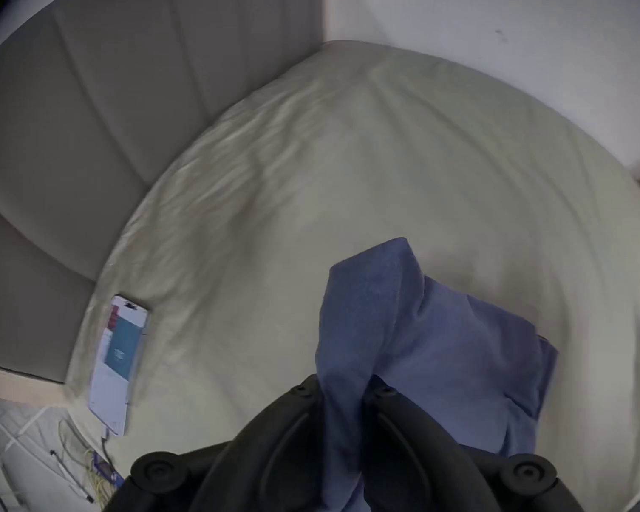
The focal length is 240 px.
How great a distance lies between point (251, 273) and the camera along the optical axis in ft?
0.777

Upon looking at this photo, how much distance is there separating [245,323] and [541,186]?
0.476 metres

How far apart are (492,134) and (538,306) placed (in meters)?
0.329

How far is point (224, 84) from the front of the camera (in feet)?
1.205

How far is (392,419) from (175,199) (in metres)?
0.352

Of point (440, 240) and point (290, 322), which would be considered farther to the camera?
point (440, 240)

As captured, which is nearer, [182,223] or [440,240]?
[440,240]

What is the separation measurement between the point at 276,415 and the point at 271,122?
406 millimetres

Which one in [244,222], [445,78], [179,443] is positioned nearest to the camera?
[179,443]

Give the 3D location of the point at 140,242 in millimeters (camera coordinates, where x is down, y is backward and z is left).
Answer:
(-22, -272, 244)

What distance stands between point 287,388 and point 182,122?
41.2 cm

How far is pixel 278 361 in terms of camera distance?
0.196 m

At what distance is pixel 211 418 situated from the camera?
0.570 ft

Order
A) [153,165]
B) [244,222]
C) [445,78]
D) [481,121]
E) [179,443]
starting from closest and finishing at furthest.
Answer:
[179,443] → [244,222] → [153,165] → [481,121] → [445,78]

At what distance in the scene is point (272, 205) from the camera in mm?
275

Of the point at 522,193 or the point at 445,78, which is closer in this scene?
the point at 522,193

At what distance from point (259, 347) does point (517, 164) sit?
466 mm

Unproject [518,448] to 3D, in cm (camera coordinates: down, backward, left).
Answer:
(17.9, -12.1, -18.2)

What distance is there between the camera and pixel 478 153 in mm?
308

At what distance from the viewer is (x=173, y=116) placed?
300 mm

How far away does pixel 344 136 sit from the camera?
1.079 feet

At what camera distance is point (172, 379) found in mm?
192

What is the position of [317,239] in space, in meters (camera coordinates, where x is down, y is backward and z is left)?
(-0.017, -0.250, 0.003)
